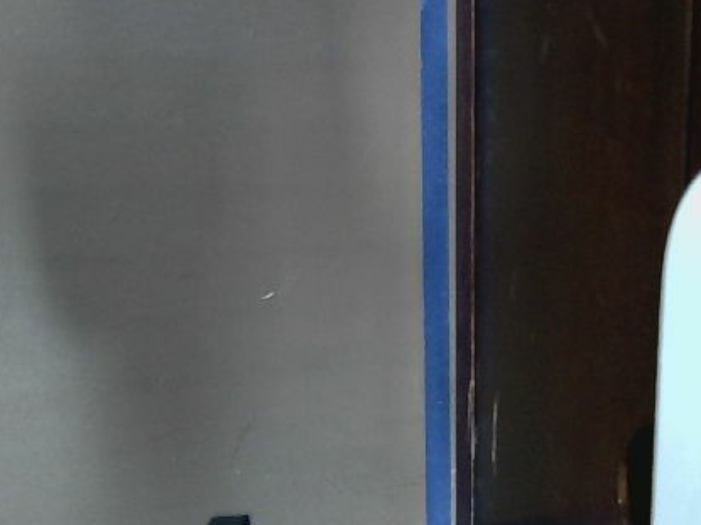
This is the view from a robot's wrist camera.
<question>Can you tell me whether the spot at pixel (x=522, y=167) or the spot at pixel (x=443, y=178) is closer to the camera?</question>
<answer>the spot at pixel (x=522, y=167)</answer>
<question>What distance separates the spot at pixel (x=179, y=384) from the camera in millimetres? Roughly is fine.</question>
<answer>259 mm</answer>
<question>What is the depth value of the spot at pixel (x=218, y=323) in millimetres? Roughly is fine.</question>
<answer>260 mm</answer>
<question>Report the depth value at the spot at pixel (x=320, y=262). Report lengths in millimetres. Roughly is fine.</question>
<answer>267 mm</answer>
<question>What depth would a depth sensor at the camera report for the spot at pixel (x=44, y=242) in millimetres? Roughly is fine.</question>
<answer>244 mm</answer>
